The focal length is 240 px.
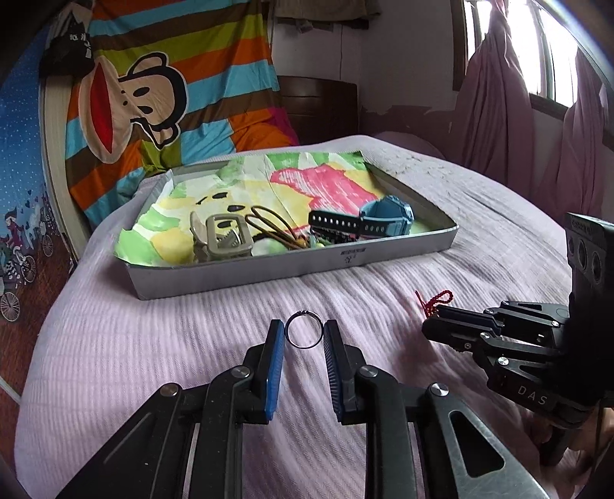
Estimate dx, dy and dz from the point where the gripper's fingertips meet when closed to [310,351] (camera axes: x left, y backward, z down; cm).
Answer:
(-0.5, -1.2, 1.8)

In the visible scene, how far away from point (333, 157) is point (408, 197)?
0.505 ft

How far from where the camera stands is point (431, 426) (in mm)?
53

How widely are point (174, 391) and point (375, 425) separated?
0.07m

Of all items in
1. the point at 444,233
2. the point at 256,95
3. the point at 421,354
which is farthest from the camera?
the point at 256,95

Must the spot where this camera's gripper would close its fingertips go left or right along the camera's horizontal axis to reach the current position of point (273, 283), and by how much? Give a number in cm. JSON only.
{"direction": "left", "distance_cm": 2.3}

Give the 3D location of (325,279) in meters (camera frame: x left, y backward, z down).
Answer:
(-0.018, -0.192, 0.010)

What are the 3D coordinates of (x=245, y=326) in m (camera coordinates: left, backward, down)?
(0.038, -0.151, 0.039)

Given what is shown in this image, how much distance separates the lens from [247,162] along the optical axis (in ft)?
1.13

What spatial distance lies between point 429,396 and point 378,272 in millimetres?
150

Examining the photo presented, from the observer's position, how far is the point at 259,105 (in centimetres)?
112.6

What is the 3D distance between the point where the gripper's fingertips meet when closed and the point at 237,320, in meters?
0.05

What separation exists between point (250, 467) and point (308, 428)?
3.9 centimetres

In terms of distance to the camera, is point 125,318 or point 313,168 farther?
point 313,168

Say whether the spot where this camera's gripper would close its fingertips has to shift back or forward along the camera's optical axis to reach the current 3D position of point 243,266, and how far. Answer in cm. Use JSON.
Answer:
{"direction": "forward", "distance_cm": 3.5}

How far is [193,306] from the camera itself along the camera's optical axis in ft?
0.52

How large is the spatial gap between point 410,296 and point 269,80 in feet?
5.02

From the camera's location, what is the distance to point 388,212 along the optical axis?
0.24m

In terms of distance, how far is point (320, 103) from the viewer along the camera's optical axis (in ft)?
4.52

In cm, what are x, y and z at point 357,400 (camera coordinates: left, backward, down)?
(-1.9, -7.1, 4.6)

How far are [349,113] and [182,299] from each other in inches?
71.81

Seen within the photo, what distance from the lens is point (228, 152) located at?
1013 mm

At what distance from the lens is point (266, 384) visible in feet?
0.24

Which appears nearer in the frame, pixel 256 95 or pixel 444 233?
pixel 444 233

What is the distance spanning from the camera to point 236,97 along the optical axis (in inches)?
41.20

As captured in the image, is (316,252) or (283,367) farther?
(316,252)

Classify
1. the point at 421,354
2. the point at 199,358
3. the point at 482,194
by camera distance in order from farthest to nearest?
the point at 482,194, the point at 421,354, the point at 199,358
